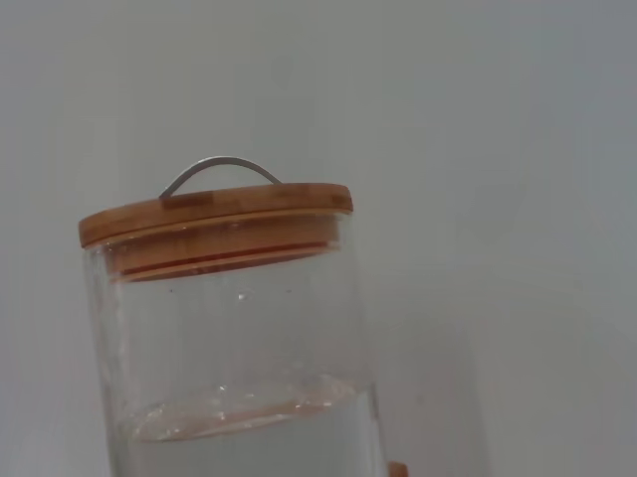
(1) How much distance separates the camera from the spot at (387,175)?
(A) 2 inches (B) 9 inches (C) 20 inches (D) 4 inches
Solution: (C) 20 inches
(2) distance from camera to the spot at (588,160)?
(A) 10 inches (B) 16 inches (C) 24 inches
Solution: (B) 16 inches
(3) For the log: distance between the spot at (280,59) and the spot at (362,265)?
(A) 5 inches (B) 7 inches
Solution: (B) 7 inches
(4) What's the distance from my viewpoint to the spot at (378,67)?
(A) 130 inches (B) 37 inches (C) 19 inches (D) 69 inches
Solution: (C) 19 inches
